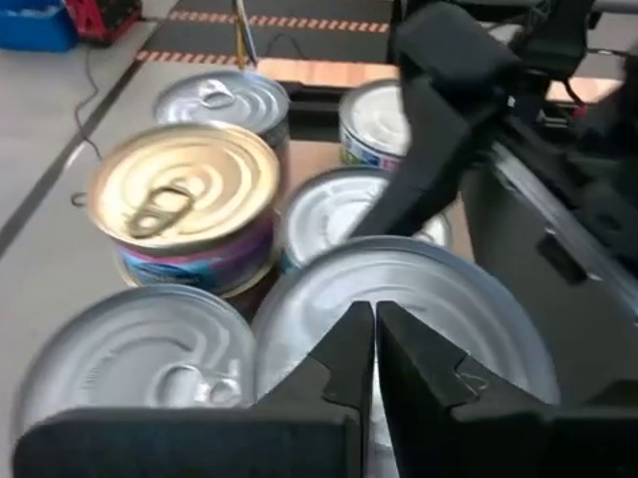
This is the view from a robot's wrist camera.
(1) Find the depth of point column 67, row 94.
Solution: 2135 millimetres
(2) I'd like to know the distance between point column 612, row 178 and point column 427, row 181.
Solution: 56 millimetres
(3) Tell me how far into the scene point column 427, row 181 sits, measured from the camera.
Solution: 146 millimetres
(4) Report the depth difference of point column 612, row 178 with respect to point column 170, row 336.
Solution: -46 millimetres
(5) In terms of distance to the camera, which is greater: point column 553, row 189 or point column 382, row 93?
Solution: point column 382, row 93
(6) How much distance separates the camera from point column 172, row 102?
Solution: 276 millimetres
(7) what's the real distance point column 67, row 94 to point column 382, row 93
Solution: 2319 millimetres
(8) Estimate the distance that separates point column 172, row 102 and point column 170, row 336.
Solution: 166 millimetres
